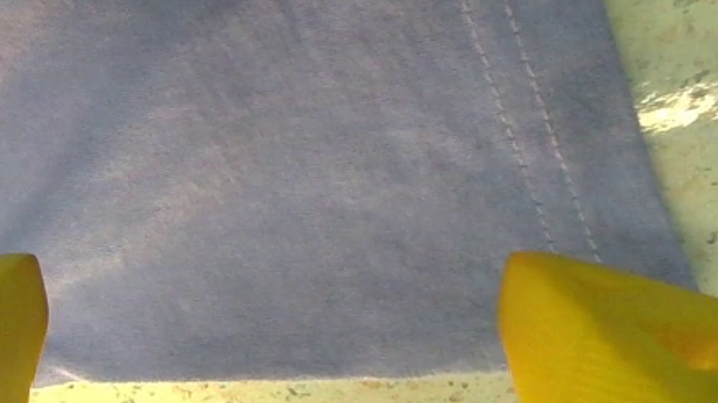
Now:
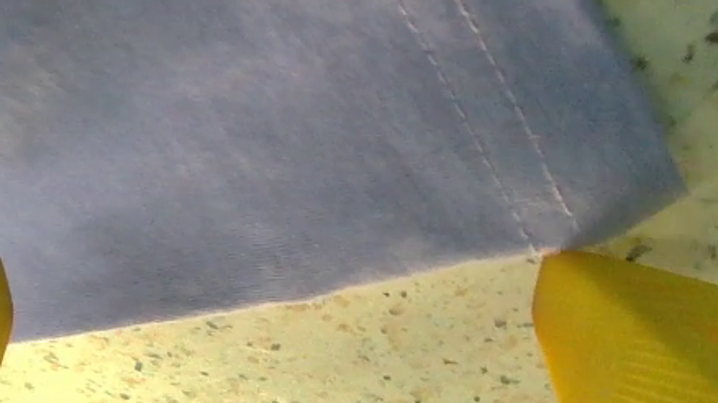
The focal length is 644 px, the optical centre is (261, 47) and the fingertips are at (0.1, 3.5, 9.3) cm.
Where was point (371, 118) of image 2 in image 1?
[483, 244]
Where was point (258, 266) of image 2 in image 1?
[367, 345]
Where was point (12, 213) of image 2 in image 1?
[161, 273]
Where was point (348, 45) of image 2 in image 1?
[478, 189]
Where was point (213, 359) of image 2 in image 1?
out of view
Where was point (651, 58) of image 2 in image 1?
[689, 238]
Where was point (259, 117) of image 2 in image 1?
[396, 229]
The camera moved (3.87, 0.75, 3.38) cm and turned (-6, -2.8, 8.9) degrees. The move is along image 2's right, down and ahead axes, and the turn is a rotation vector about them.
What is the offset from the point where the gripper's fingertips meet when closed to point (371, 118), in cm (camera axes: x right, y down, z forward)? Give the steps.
Same point in image 1: (483, 244)
Lens distortion: small
With the camera's turn undone = (483, 244) rotated by (6, 2.8, -8.9) degrees = (536, 137)
Parallax in x = 536 − 371 = 165 px
Pixels from centre = 536 − 261 = 275 px
Depth = (focal length × move right − pixels from centre × move ahead) / parallax = (644 × 3.87 − 275 × 3.38) / 165 = (2492.28 − 929.5) / 165 = 1562.78 / 165 = 9.5 cm
Right of the camera = (x − centre x) × depth / focal length = (371 − 261) × 9.5 / 644 = 1.6 cm
Down from the camera = (y − centre y) × depth / focal length = (118 − 47) × 9.5 / 644 = 1.0 cm
From the fingertips = (right, down, depth) − fingertips = (1.6, 1.0, 9.5) − (0.1, 3.5, 9.3) = (1.5, -2.5, 0.2) cm
If I closed now, would that point be between the fingertips? no
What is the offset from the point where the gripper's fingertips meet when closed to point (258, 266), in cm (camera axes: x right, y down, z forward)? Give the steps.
Same point in image 1: (367, 345)
Lens distortion: small
With the camera's turn undone = (367, 345) rotated by (6, 2.8, -8.9) degrees = (433, 248)
Parallax in x = 433 − 258 = 175 px
Pixels from centre = 433 − 261 = 172 px
Depth = (focal length × move right − pixels from centre × move ahead) / parallax = (644 × 3.87 − 172 × 3.38) / 175 = (2492.28 − 581.36) / 175 = 1910.92 / 175 = 10.9 cm
Right of the camera = (x − centre x) × depth / focal length = (258 − 261) × 10.9 / 644 = -0.1 cm
Down from the camera = (y − centre y) × depth / focal length = (266 − 47) × 10.9 / 644 = 3.7 cm
From the fingertips = (right, down, depth) − fingertips = (-0.1, 3.7, 10.9) − (0.1, 3.5, 9.3) = (-0.2, 0.2, 1.6) cm
If I closed now, would that point be between the fingertips? maybe
